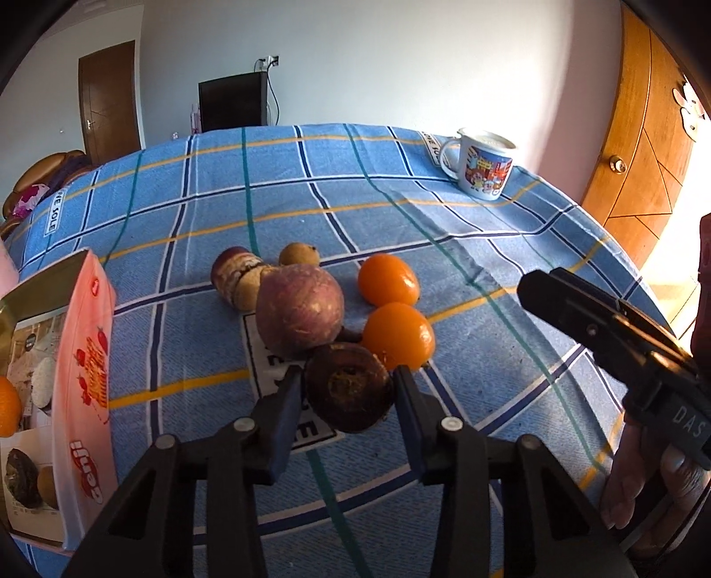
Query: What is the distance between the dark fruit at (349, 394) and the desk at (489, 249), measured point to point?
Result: About 22.3 cm.
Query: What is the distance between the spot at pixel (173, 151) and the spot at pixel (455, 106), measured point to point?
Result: About 106.9 cm.
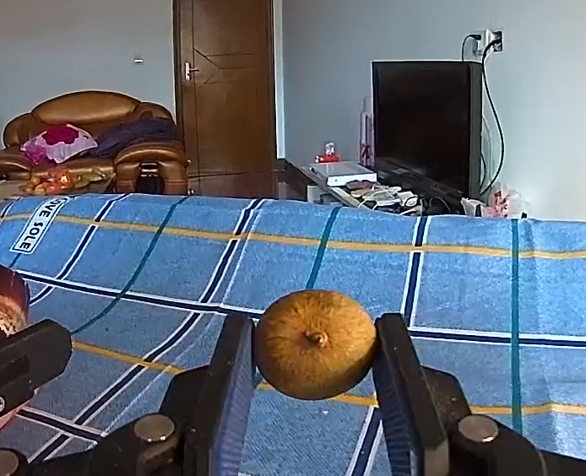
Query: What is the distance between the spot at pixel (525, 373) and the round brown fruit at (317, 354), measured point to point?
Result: About 24.8 cm.
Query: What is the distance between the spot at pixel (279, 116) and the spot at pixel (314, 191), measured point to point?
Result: About 225.3 cm.
